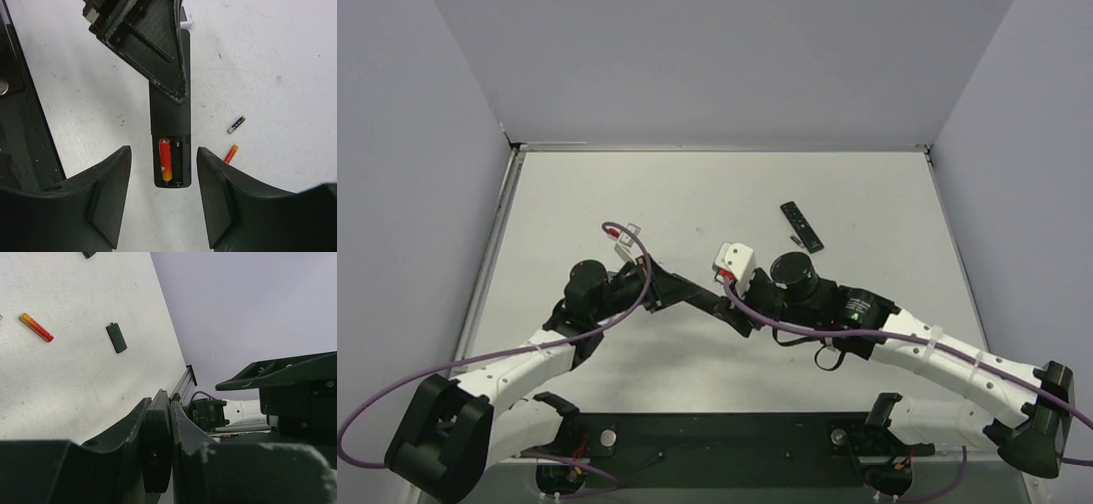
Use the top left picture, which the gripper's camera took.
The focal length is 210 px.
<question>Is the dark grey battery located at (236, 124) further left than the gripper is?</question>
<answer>nope</answer>
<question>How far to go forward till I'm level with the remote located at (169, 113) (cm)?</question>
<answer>4.8 cm</answer>
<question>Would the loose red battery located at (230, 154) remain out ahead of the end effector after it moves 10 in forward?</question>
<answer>nope</answer>
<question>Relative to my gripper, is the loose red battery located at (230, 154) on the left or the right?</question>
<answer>right</answer>
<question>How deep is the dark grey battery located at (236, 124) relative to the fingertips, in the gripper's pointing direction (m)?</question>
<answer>0.162 m</answer>
